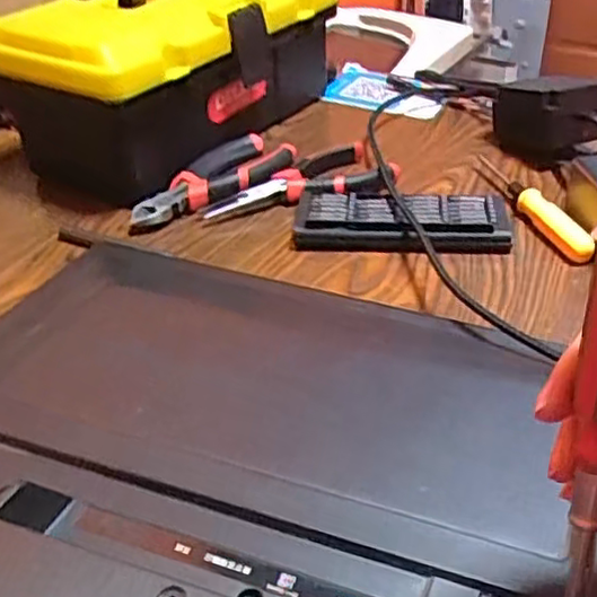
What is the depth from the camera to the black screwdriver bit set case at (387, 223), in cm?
56.4
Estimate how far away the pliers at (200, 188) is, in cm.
59.0
